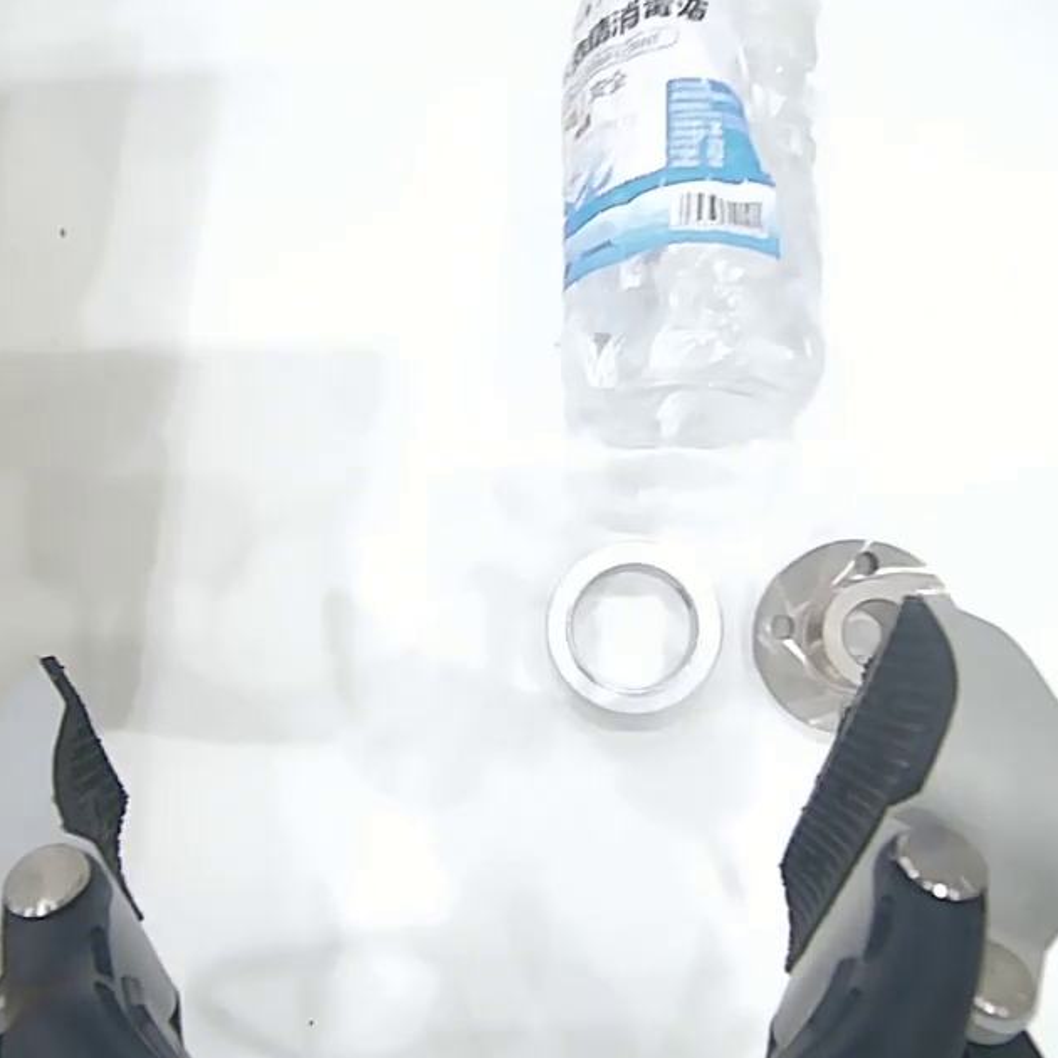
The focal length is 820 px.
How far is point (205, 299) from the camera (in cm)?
26.8
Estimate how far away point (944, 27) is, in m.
0.24
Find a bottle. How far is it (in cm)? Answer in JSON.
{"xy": [694, 336], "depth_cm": 19.7}
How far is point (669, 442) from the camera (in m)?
0.25
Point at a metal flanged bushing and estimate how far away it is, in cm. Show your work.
Position in the image: (828, 608)
Opposite edges: (771, 693), (890, 546)
Apparent span = √((890 - 771)² + (693 - 546)²) = 189 px
Physical span ≈ 5.5 cm
Depth = focal length × physical span / apparent span = 820 × 5.5 / 189 = 23.9 cm
